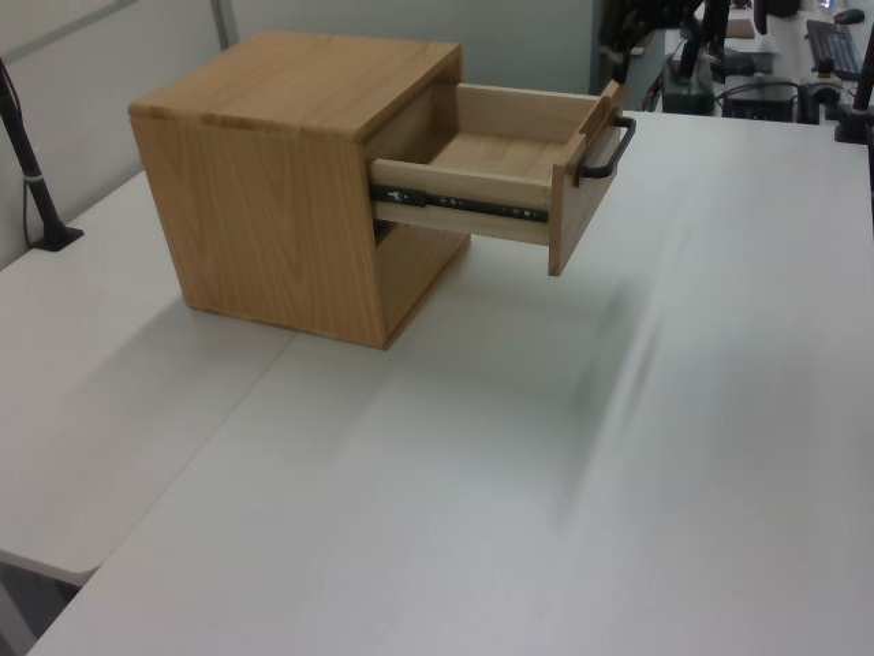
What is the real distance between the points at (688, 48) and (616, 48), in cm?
10.7
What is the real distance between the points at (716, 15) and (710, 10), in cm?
1.0
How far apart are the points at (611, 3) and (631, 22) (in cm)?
3.9
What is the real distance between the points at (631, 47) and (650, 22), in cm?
3.3
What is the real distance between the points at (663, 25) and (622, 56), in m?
0.056
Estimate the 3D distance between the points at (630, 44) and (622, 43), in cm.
0.9
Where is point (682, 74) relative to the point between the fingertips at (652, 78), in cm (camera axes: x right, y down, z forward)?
3.9, -0.8, 1.1
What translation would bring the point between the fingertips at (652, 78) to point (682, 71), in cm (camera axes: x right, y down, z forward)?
3.9, -1.1, 1.0
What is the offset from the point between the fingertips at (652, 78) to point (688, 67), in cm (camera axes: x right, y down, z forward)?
4.3, -1.2, -0.4
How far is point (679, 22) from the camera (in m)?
0.954
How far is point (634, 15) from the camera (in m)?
0.956
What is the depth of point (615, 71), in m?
0.974
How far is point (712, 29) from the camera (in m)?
0.973
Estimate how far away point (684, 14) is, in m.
0.940
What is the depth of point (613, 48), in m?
0.945
